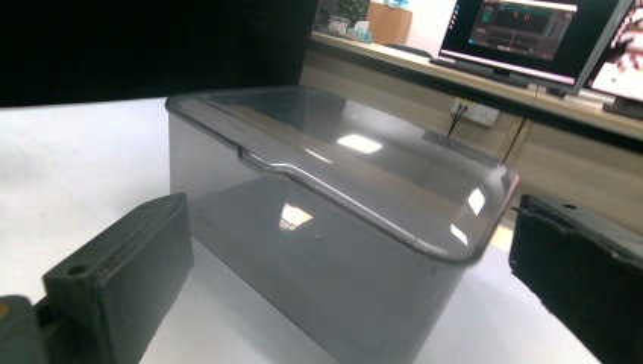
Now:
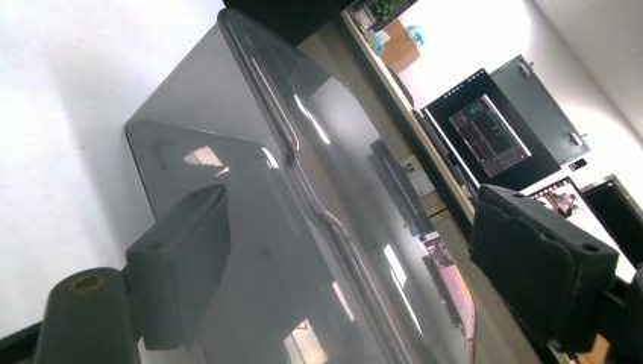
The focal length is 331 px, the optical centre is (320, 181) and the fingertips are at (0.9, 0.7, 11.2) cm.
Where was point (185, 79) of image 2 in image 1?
[184, 159]
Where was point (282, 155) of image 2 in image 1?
[236, 153]
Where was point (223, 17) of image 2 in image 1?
[169, 106]
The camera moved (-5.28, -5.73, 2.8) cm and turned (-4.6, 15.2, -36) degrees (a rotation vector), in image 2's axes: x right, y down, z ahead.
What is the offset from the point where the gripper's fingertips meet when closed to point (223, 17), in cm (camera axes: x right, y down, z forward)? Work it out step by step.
Same point in image 1: (169, 106)
Lens distortion: small
Without the rotation = (169, 106) rotated by (4.6, -15.2, 36) degrees = (147, -54)
Disparity in x = 147 − 223 = -76 px
Pixels from centre = 147 − 320 = -173 px
Depth = (focal length × move right − pixels from centre × move ahead) ÷ disparity = (331 × (-5.28) − (-173) × 2.8) ÷ (-76) = (-1747.68 − (-484.4)) ÷ (-76) = -1263.28 ÷ (-76) = 16.6 cm
Right of the camera = (x − centre x) × depth ÷ focal length = (223 − 320) × 16.6 ÷ 331 = -4.9 cm
Down from the camera = (y − centre y) × depth ÷ focal length = (17 − 181) × 16.6 ÷ 331 = -8.2 cm
From the fingertips = (right, down, depth) − fingertips = (-4.9, -8.2, 16.6) − (0.9, 0.7, 11.2) = (-5.8, -8.9, 5.4) cm
Between the fingers? no
